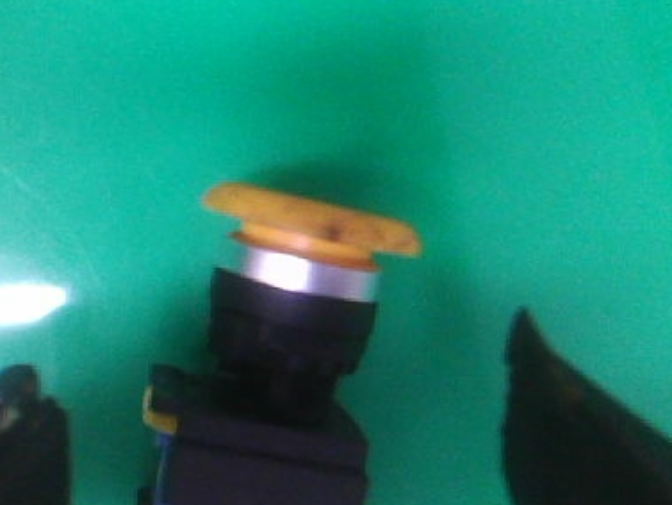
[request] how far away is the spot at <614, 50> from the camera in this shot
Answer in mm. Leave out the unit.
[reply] 179
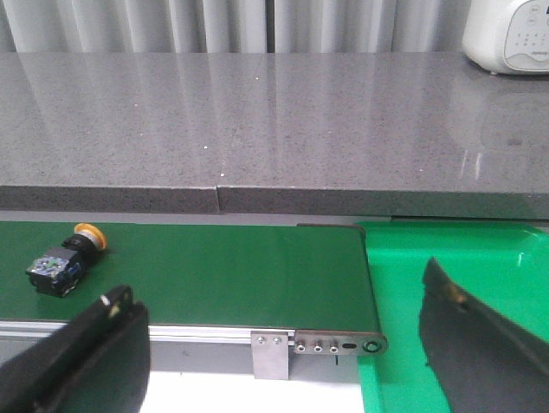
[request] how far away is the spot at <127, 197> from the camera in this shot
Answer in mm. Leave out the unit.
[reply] 550
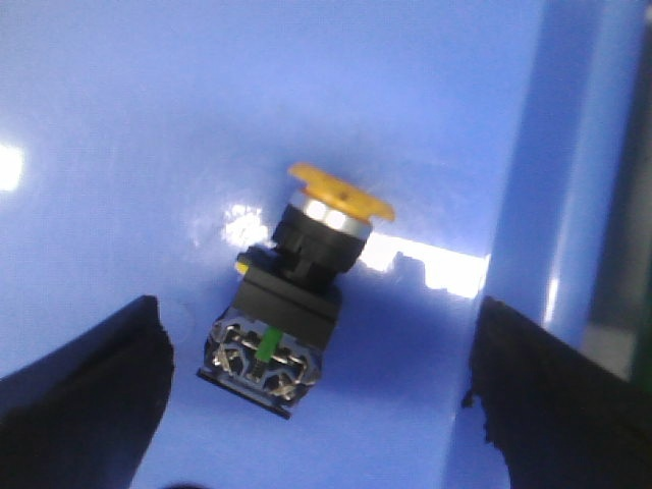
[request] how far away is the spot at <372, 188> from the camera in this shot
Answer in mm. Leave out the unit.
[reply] 179
